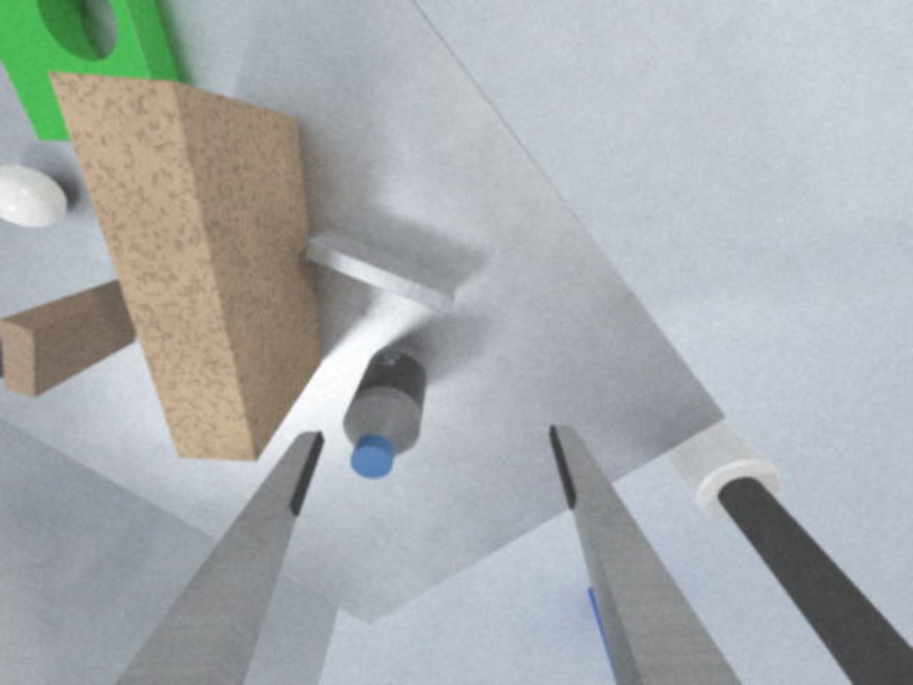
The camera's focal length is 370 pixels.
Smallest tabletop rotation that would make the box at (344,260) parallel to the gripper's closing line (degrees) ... 24
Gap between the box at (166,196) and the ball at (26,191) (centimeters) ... 13.1
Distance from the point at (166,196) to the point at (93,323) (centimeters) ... 20.4
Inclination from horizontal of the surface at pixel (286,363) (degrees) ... 90
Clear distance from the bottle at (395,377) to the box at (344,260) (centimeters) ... 6.4
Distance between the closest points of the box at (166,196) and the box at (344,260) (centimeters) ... 1.3
